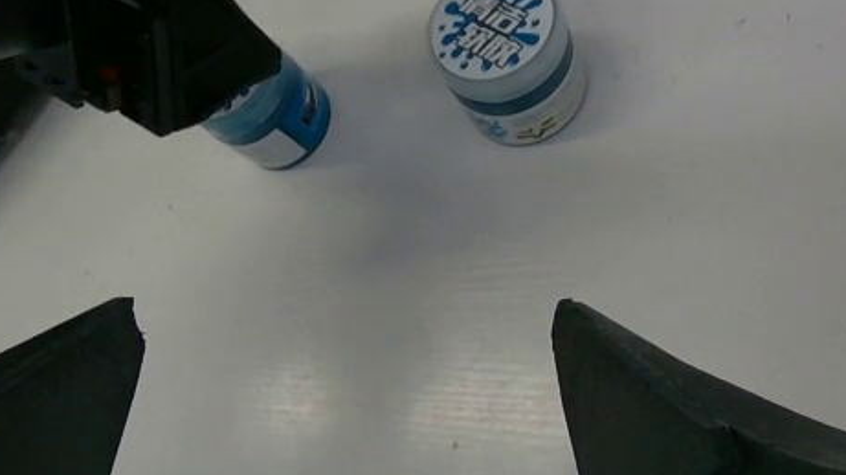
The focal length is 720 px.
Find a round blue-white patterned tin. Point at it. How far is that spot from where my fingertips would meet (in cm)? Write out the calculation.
Where the fingertips would meet: pixel (343, 318), depth ≈ 14.9 cm
Round blue-white patterned tin: pixel (500, 39), depth ≈ 32.6 cm
Ahead = object depth − fingertip depth = 32.6 − 14.9 = 17.7 cm
Right of the fingertips ≈ 6.4 cm
Down from the fingertips ≈ -10.4 cm
Total distance = √(ahead² + right² + down²) = √(17.7² + 6.4² + (-10.4)²) = 21.5 cm
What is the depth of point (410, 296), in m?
0.383
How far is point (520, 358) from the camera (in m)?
0.349
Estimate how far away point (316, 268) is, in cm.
41.3
